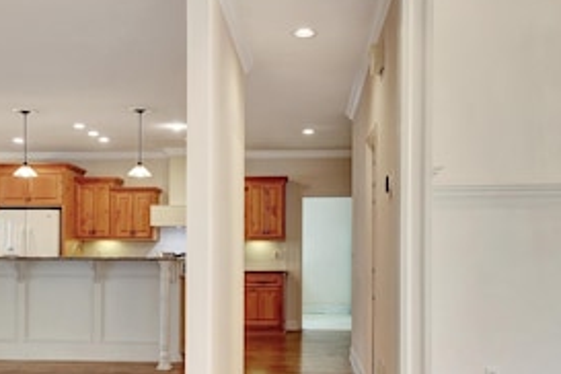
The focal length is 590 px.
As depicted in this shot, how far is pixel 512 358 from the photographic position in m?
3.72

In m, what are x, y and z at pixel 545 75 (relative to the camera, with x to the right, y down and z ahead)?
(1.64, -0.68, 3.87)

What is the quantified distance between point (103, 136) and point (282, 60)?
3.97m

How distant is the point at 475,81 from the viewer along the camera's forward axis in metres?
3.88

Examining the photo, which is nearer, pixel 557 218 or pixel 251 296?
pixel 557 218

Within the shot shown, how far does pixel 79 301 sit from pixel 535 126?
442 centimetres

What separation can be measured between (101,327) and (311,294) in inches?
247

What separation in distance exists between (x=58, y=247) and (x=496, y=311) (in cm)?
648

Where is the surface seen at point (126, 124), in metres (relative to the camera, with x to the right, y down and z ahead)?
(-1.87, -0.73, 7.16)

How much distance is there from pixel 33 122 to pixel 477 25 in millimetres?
5202

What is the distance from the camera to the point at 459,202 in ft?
12.5

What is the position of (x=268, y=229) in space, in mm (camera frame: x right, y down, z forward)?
(-187, 612, 8239)

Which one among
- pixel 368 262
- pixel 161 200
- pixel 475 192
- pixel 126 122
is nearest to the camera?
pixel 475 192

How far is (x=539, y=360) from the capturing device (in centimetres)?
372

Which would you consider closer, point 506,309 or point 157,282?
point 506,309

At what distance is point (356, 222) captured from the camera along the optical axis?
5819 millimetres

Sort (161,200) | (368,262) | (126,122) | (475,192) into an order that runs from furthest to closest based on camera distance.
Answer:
1. (161,200)
2. (126,122)
3. (368,262)
4. (475,192)

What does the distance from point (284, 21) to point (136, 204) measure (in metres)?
5.31

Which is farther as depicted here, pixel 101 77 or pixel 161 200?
pixel 161 200

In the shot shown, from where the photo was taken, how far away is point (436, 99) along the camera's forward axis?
151 inches

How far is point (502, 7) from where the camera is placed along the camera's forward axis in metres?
3.91

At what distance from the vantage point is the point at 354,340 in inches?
228

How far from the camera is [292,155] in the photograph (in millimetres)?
8611
